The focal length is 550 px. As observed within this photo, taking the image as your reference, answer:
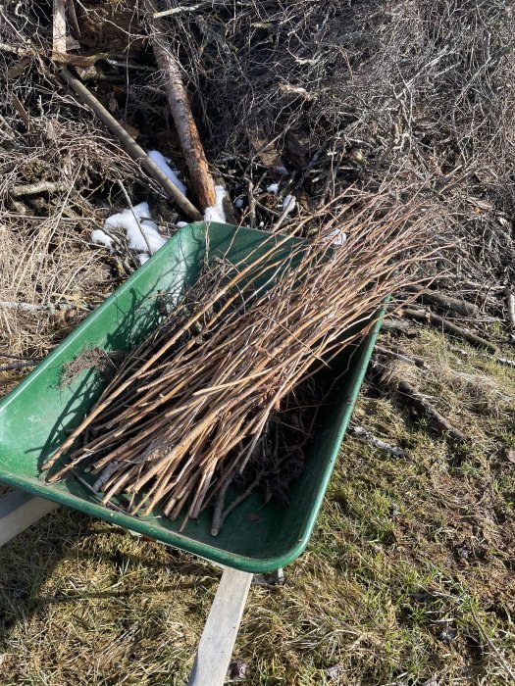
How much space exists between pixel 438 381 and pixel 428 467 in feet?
2.22

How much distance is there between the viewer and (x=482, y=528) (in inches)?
102

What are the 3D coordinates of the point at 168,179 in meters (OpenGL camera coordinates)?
(-0.66, 1.20, -4.05)

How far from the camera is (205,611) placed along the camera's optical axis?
2.22 metres

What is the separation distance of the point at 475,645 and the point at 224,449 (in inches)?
50.2

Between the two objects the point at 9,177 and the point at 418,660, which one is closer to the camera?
the point at 418,660

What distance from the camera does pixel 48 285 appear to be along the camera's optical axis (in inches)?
136

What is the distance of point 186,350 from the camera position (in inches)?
94.8

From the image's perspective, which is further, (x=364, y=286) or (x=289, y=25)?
(x=289, y=25)

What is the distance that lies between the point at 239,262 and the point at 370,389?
3.86 ft

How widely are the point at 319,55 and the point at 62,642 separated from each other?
4.07 meters

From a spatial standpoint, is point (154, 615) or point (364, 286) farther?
point (364, 286)

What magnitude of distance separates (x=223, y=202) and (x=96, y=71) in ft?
5.05

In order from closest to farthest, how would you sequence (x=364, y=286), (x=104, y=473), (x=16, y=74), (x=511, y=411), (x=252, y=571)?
(x=252, y=571), (x=104, y=473), (x=364, y=286), (x=511, y=411), (x=16, y=74)

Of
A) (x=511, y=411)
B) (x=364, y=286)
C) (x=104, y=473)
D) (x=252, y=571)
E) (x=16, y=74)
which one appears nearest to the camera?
(x=252, y=571)

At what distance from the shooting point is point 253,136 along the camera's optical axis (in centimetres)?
429

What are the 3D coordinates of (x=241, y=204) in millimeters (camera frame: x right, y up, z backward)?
(-121, 1067, -4238)

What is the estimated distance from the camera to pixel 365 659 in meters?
2.10

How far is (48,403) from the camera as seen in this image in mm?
2072

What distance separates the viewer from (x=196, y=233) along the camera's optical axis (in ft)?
9.58

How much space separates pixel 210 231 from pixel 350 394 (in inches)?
53.4

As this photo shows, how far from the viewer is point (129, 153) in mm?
4172

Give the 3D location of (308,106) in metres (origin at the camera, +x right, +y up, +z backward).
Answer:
(0.41, 1.92, -4.48)
